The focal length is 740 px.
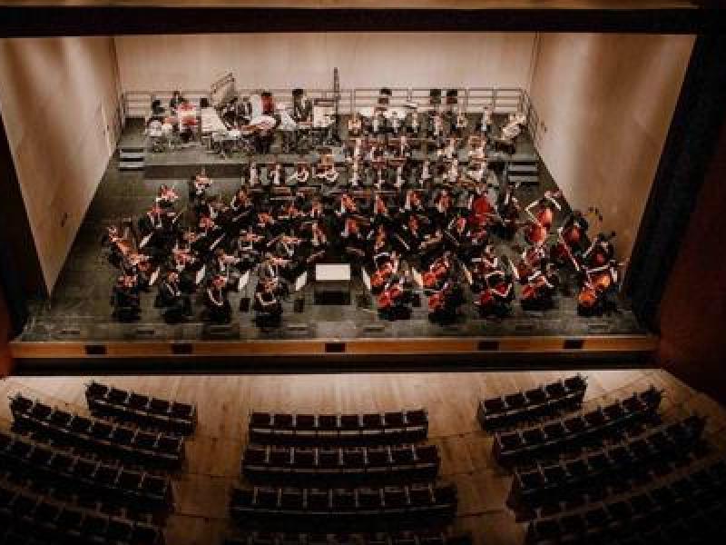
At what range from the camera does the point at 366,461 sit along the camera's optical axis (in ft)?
27.6

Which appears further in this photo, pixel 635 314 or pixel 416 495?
pixel 635 314

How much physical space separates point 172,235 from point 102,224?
1578 millimetres

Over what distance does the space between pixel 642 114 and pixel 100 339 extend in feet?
26.6

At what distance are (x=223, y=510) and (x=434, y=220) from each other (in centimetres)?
567

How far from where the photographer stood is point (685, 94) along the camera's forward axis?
912 centimetres

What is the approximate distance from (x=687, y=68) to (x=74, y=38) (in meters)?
9.52

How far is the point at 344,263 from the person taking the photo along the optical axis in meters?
11.4

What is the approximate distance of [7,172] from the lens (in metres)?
9.27

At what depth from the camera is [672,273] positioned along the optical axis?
9892mm

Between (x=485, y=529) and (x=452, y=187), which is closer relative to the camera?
(x=485, y=529)

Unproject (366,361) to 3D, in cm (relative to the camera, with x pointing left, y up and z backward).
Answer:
(-4, -122, -1021)

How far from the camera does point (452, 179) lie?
503 inches

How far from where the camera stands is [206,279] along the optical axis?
1099 centimetres

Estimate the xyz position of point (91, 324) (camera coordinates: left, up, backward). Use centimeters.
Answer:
(371, -71, -1012)

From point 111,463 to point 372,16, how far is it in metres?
5.88

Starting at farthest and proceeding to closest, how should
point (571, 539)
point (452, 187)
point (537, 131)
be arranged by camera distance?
point (537, 131) → point (452, 187) → point (571, 539)

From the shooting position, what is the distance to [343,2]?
22.5ft

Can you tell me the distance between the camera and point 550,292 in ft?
35.0

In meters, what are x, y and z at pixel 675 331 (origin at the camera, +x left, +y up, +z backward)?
(-4.19, -0.79, -10.01)

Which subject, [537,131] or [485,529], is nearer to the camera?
[485,529]

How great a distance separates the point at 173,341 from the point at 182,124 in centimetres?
548

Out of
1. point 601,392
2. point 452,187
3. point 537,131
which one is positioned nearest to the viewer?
point 601,392
